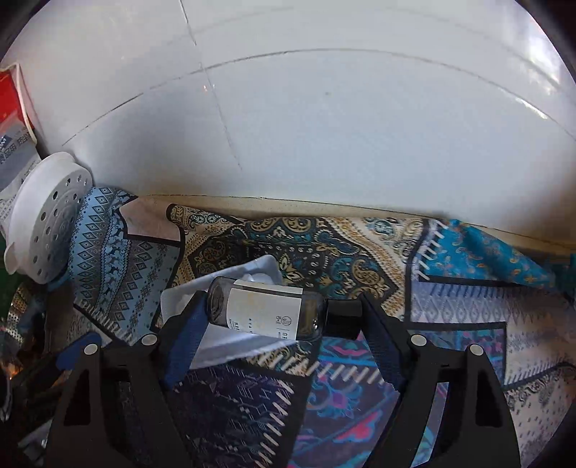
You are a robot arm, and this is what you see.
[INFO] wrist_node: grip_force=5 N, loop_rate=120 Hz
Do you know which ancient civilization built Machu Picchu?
Machu Picchu was built by the Inca.
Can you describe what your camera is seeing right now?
My black gripper is around a small dark object with a pale label, above a whitish item on patchwork-patterned fabric, with a smooth white surface behind.
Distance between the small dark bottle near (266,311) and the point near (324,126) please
Approximately 162 mm
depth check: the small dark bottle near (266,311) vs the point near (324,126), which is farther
The point near (324,126)
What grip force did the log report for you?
5 N
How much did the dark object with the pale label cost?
I can't tell its price from a photo.
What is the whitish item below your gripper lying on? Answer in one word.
Fabric
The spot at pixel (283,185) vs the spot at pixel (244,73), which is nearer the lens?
The spot at pixel (244,73)
